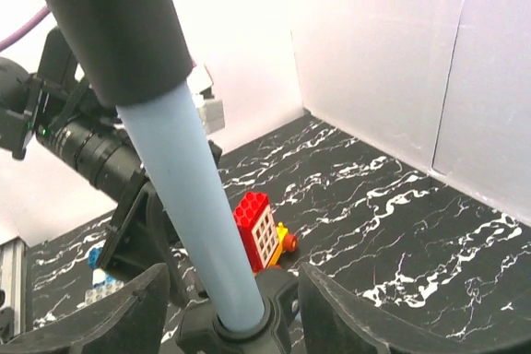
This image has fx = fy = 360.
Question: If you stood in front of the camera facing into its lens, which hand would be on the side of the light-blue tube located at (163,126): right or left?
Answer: Right.

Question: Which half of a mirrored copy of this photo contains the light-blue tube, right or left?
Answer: Right.

